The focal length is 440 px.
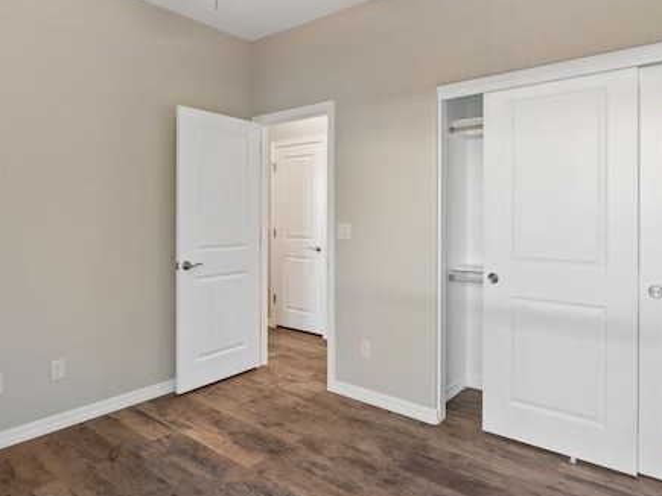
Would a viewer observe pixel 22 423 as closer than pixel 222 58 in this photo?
Yes

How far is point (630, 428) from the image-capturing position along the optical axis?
88.4 inches

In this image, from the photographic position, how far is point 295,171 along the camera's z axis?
5.09 metres

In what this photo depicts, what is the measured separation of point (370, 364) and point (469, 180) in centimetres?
153

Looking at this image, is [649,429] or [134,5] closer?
[649,429]

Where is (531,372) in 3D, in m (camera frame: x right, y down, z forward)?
(1.15, 0.70, 2.54)

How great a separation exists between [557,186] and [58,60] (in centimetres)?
306

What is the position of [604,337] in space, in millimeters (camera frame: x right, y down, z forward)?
(1420, 456, 2295)

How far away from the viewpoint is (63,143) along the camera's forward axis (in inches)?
109

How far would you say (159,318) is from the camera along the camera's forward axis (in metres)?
3.35

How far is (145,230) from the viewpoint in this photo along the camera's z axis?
126 inches

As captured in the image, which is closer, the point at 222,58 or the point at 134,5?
the point at 134,5

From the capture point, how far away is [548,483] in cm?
222

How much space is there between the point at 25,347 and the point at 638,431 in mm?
3387

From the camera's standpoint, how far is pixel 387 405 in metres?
3.10

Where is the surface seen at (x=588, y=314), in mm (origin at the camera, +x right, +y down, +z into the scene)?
(1362, 345, 2339)

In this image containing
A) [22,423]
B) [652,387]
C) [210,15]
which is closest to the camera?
[652,387]

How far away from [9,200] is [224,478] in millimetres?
1959

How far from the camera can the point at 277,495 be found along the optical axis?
2165 mm

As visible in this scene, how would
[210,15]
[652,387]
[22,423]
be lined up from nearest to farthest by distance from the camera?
[652,387], [22,423], [210,15]

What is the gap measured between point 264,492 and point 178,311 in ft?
4.93

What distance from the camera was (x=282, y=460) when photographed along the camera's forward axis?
2463 mm

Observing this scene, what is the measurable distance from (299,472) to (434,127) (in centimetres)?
214
